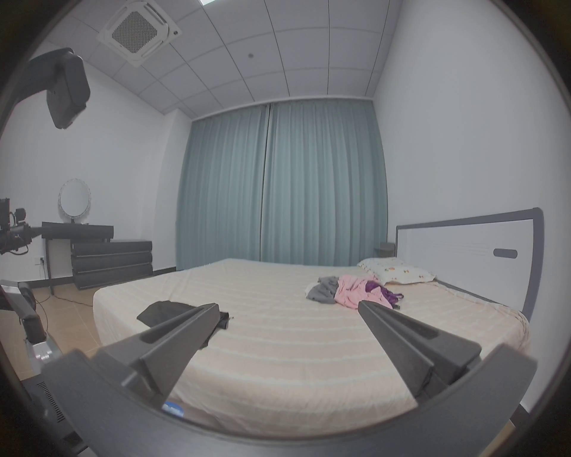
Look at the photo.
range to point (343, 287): 0.75 m
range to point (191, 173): 2.36 m
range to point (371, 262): 1.31 m
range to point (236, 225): 2.16 m
